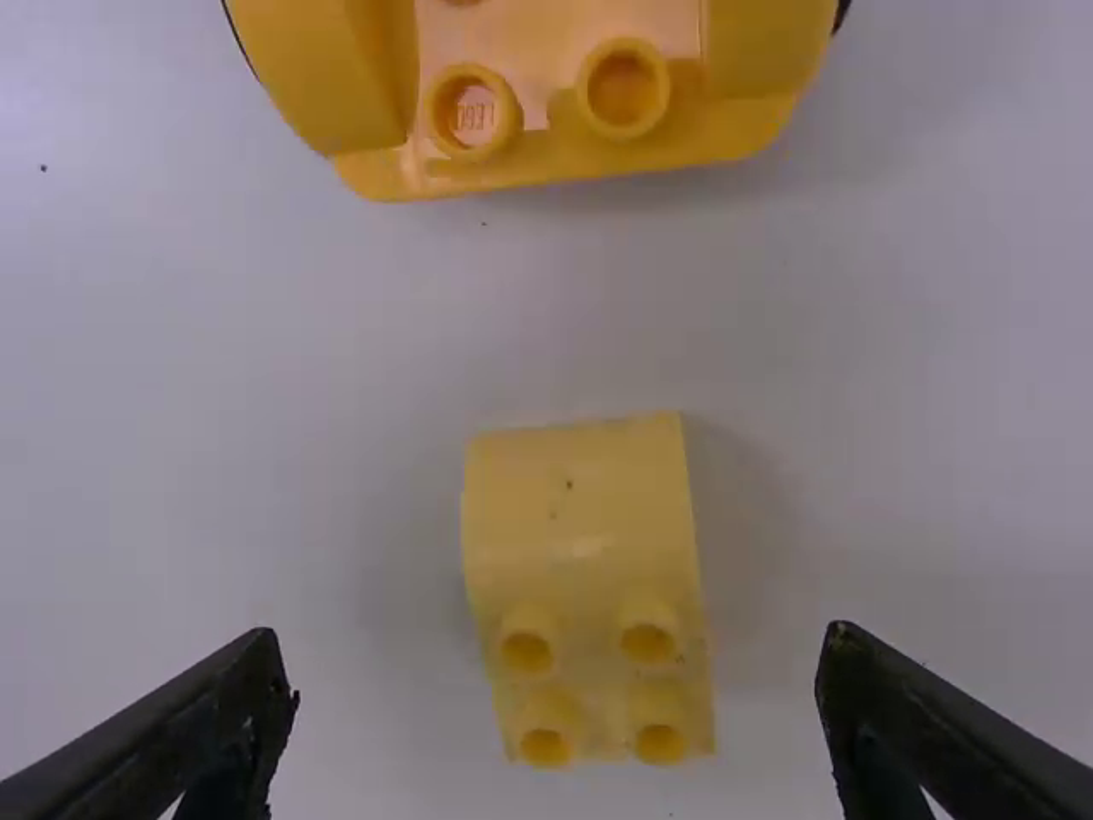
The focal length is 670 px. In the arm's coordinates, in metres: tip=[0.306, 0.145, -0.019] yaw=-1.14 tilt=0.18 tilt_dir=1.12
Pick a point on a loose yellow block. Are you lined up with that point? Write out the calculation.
Loose yellow block: at (583, 494)
Going straight down, the gripper lands at: (553, 663)
Gap right in the picture: about 0.004 m
Gap up in the picture: about 0.027 m
Picture right, in the arm's axes = (cos(yaw), sin(yaw)) = (cos(-1.14), sin(-1.14)) = (0.418, -0.909)
Picture up, in the arm's axes = (-sin(yaw), cos(yaw)) = (0.909, 0.418)
Move = gap right * picture right + gap up * picture up = 0.004 * (0.418, -0.909) + 0.027 * (0.909, 0.418) = (0.026, 0.008) m
Target = tip + move = (0.306, 0.145) + (0.026, 0.008) = (0.332, 0.153) m
Length of the move = sqrt(0.026^2 + 0.008^2) = 0.027 m
Lined up (within 0.02 m)? 0.027 >= 0.02, so no
